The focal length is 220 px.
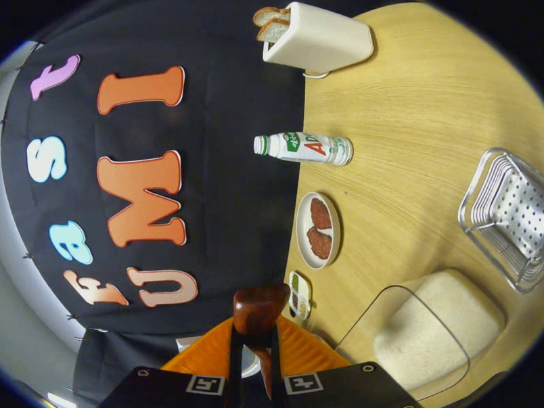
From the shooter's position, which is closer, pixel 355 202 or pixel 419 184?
pixel 419 184

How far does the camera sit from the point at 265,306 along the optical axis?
0.10 metres

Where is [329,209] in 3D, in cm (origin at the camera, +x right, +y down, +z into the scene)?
(12.5, 1.2, 46.0)

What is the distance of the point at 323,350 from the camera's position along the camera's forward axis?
0.08 m

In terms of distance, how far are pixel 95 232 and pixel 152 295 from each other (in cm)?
41.3

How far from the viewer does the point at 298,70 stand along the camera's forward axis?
0.57m

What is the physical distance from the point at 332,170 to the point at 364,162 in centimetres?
12.2

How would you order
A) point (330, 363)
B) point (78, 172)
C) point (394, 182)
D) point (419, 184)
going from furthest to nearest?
point (78, 172), point (394, 182), point (419, 184), point (330, 363)

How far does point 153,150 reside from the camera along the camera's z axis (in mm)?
566

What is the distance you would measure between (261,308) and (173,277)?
839mm

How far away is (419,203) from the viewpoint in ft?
0.84

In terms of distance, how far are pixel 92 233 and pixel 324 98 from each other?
910mm

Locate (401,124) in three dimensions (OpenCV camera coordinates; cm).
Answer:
(19.8, -14.0, 26.5)

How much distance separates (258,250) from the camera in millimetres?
839

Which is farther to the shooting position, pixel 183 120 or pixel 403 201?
pixel 183 120

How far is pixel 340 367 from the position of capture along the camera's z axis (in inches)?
2.46

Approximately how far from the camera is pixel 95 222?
58.8cm

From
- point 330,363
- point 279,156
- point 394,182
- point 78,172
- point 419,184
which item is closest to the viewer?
point 330,363

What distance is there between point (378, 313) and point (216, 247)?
2.029 ft

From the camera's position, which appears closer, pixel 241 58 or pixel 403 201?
pixel 403 201

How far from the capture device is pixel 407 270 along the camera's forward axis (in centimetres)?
27.2

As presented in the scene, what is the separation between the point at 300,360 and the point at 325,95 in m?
0.56

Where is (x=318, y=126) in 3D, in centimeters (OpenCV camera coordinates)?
(12.3, -22.8, 52.5)
